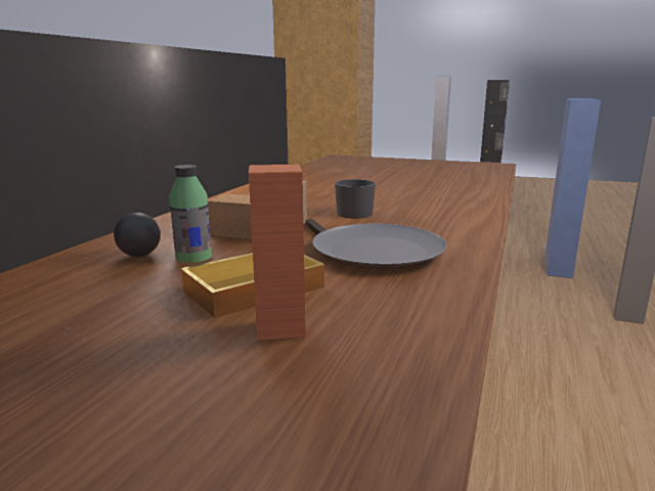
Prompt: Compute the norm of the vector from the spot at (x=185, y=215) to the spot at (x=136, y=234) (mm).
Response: 80

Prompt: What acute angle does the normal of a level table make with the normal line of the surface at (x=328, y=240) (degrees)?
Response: 25

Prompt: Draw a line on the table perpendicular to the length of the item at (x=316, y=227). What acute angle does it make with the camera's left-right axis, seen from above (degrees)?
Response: 19

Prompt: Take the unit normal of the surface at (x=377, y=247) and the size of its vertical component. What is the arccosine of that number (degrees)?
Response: 0

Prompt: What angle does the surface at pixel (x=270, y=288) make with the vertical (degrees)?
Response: 0

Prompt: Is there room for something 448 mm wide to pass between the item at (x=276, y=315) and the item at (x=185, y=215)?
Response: no

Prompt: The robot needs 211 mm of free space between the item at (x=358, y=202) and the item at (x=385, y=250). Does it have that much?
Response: no

